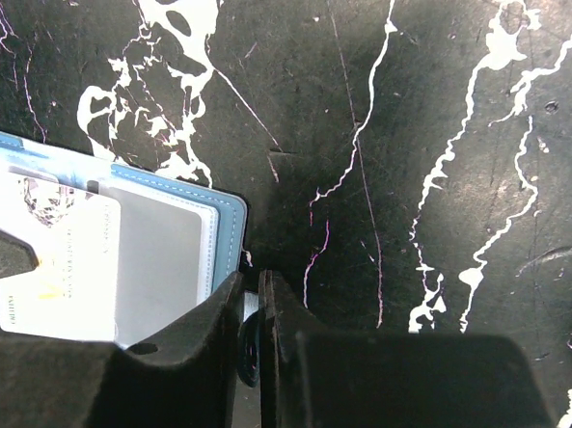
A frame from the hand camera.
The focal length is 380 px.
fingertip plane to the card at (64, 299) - 10 mm
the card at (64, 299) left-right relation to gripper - left
